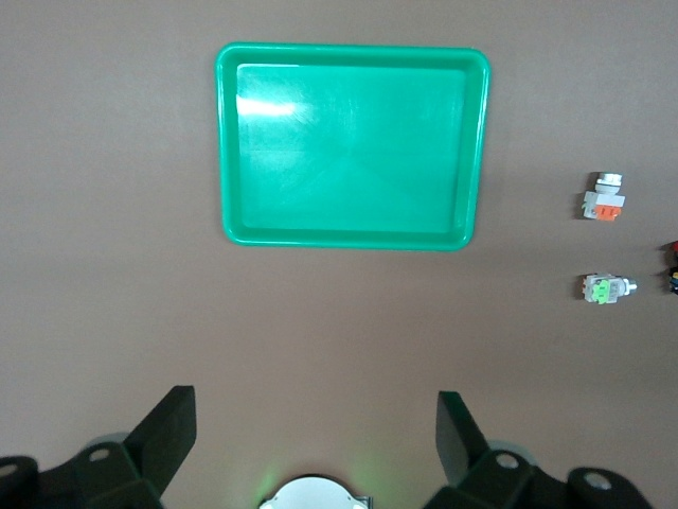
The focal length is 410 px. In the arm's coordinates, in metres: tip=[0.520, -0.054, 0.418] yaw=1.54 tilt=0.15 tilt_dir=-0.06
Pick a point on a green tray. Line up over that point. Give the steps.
Green tray: pixel (352, 143)
Where the gripper would land: (335, 233)
Gap right in the picture ≈ 0.025 m
Gap up in the picture ≈ 0.120 m
Picture right, in the arm's axes = (cos(yaw), sin(yaw)) = (cos(1.54), sin(1.54)) = (0.031, 1.000)
Picture up, in the arm's axes = (-sin(yaw), cos(yaw)) = (-1.000, 0.031)
Move = gap right · picture right + gap up · picture up = 0.025 · (0.031, 1.000) + 0.120 · (-1.000, 0.031) = (-0.119, 0.029) m
Goal = tip + move = (0.520, -0.054) + (-0.119, 0.029) = (0.401, -0.025) m
Length of the move = √((-0.119)² + 0.029²) = 0.122 m
Lined up to begin with (within 0.02 m)? 0.122 ≥ 0.02, so no
